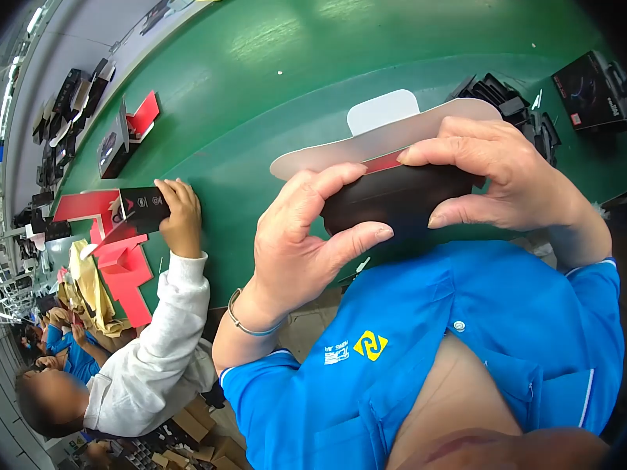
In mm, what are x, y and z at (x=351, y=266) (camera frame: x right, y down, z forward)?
(56, 46, 348)

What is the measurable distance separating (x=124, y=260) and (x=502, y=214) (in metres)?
0.732

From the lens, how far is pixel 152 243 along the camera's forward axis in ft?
1.529

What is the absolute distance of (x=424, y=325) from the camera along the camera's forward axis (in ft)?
0.614

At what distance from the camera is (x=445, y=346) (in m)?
0.161

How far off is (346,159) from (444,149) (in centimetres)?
6.1

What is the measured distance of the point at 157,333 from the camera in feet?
1.127

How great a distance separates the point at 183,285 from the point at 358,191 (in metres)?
0.326

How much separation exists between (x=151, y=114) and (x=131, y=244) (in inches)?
12.74

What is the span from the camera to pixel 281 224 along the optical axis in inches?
5.56

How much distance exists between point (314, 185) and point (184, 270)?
30.4 centimetres

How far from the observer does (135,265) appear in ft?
1.569

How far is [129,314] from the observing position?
0.541m

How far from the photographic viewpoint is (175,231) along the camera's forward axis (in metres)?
0.339

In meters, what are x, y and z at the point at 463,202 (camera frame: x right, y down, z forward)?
(0.095, -0.021, 0.130)

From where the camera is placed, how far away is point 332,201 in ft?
0.531

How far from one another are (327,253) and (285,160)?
6.9 centimetres

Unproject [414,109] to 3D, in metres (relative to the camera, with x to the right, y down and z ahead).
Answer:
(0.059, -0.073, 0.116)
